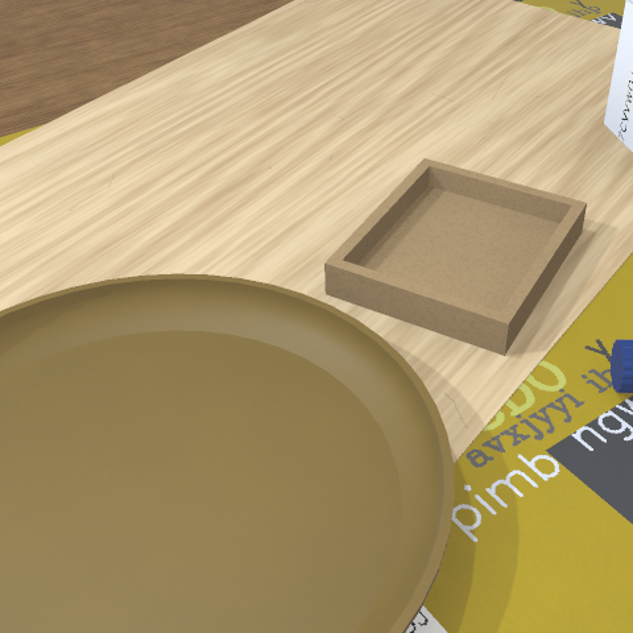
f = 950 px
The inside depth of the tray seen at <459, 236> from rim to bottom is 0.3in.
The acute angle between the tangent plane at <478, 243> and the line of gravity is 90 degrees.
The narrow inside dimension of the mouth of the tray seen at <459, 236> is 2.0in.
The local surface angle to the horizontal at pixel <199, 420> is 0 degrees.
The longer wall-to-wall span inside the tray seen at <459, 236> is 2.4in.
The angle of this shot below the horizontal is 40 degrees.
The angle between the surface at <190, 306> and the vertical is 47 degrees.
